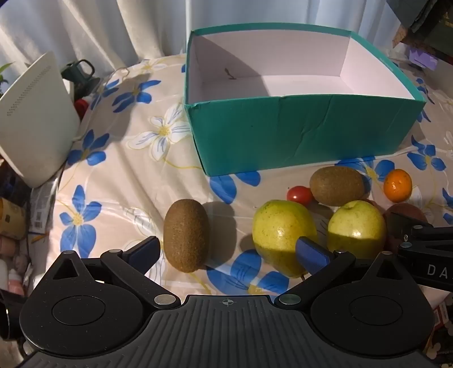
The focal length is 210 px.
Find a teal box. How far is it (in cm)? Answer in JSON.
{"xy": [283, 133], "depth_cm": 19.4}
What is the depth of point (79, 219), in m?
0.24
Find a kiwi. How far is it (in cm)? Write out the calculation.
Position in the image: (187, 235)
Endpoints: (163, 235), (209, 236)
Apparent size = sqrt((209 - 163)^2 + (236 - 235)^2) = 46 px
Actual size: about 4.4 cm
Depth = focal length * actual size / apparent size = 210 * 4.4 / 46 = 20.1 cm
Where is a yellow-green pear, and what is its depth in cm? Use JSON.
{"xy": [283, 232], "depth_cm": 16.0}
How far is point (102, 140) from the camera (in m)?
0.31
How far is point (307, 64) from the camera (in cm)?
32.2
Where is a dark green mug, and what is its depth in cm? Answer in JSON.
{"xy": [81, 72], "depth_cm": 38.2}
